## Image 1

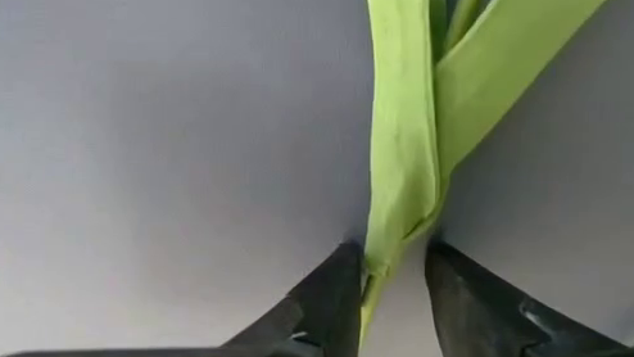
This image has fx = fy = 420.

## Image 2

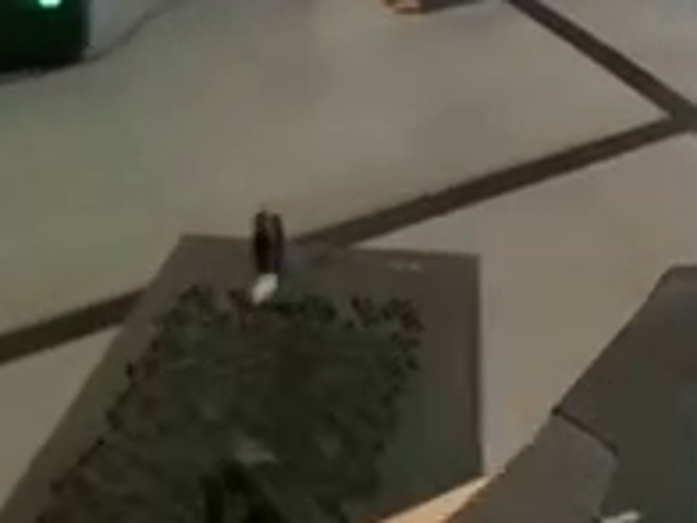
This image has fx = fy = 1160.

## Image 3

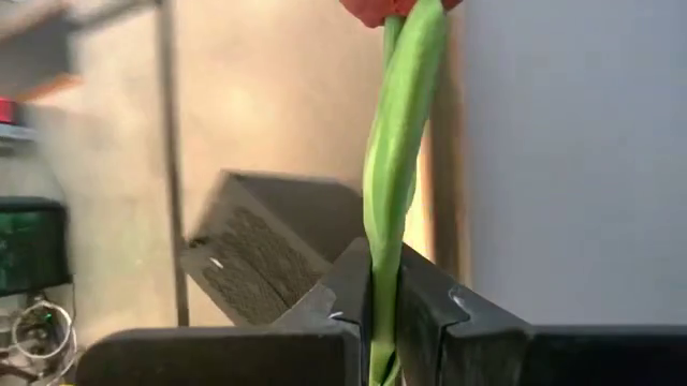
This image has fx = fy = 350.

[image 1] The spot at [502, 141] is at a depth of 9.3 centimeters.
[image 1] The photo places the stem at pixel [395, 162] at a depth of 8.8 centimeters.
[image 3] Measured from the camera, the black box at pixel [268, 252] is 65.2 centimeters away.
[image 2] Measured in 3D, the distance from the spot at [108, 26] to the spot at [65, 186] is 61.3 centimeters.
